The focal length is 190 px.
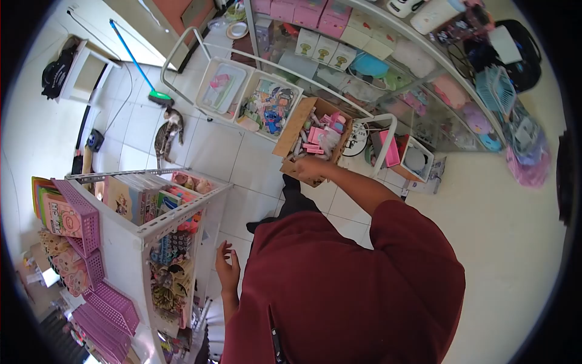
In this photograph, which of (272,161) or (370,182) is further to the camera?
(272,161)

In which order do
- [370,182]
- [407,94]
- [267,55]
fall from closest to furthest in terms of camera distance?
[370,182], [407,94], [267,55]

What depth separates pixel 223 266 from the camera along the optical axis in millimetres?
490

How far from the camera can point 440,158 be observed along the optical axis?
3.601 feet

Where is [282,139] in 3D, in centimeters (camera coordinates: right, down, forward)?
(-1.7, -17.0, 80.8)

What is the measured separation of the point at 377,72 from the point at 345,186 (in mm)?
589

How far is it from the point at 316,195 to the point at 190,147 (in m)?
1.032

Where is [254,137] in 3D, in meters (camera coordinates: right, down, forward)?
(-0.250, -0.307, 1.393)

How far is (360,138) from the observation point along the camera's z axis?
1.277 metres

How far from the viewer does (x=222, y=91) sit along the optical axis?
88.8 cm

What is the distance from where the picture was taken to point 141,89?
119.7 centimetres

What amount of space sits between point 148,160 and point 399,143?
6.569ft

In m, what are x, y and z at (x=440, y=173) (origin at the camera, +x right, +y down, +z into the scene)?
(1.094, -0.028, 0.999)

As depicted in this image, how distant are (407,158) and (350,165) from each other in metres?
0.457

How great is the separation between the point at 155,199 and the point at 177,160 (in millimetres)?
821

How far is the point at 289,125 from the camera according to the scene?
80.8 cm

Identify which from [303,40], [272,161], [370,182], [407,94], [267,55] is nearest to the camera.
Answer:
[370,182]

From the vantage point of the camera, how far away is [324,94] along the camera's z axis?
1143 millimetres

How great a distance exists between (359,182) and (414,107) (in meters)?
0.731

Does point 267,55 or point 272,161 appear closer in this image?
point 267,55

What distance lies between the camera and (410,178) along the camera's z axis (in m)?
1.376

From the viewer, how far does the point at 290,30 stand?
0.596 m
